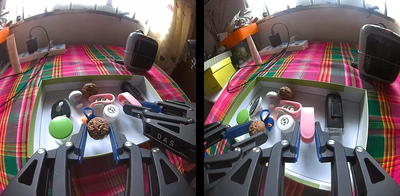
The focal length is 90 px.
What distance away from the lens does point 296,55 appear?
0.320 meters

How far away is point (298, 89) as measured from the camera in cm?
18.5

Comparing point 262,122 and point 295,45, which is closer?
point 262,122

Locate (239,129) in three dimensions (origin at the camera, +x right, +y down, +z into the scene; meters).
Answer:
(-0.096, 0.047, 0.111)

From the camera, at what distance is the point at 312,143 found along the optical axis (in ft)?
0.407

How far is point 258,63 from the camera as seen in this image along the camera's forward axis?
35.1 cm

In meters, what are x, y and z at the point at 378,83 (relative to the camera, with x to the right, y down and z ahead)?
(0.187, -0.038, 0.167)

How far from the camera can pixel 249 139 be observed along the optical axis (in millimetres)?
93

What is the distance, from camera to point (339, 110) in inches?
4.97

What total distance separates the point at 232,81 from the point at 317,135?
1.358 feet

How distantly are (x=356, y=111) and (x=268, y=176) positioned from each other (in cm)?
15.4

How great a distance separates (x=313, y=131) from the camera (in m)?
0.101

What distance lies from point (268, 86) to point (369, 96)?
0.776 feet

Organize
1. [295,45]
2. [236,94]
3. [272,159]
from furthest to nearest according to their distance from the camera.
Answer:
[295,45]
[236,94]
[272,159]

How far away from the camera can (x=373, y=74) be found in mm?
163

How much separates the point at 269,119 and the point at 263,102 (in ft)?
0.217

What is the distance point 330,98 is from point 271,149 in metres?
0.113

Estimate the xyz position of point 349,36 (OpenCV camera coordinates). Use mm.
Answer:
(241, -325, 363)

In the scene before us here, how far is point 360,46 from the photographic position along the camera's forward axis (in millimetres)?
152

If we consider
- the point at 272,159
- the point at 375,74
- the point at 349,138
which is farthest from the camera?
the point at 375,74

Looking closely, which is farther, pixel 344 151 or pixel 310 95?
pixel 310 95

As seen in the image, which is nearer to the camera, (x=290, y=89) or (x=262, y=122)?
(x=262, y=122)

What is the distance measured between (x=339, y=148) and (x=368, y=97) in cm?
14.1
